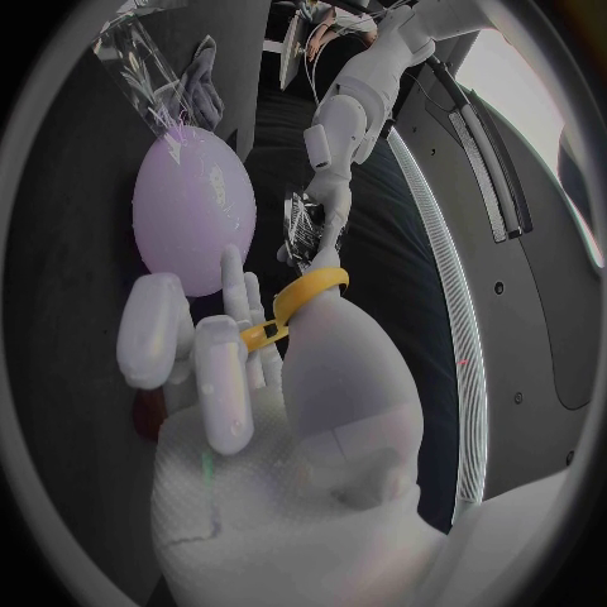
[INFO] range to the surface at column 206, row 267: 17 cm
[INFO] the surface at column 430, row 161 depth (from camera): 130 cm
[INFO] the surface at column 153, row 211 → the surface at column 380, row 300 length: 107 cm
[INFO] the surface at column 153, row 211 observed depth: 12 cm
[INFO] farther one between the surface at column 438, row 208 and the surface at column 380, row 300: the surface at column 438, row 208
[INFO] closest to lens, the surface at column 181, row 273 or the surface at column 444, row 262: the surface at column 181, row 273
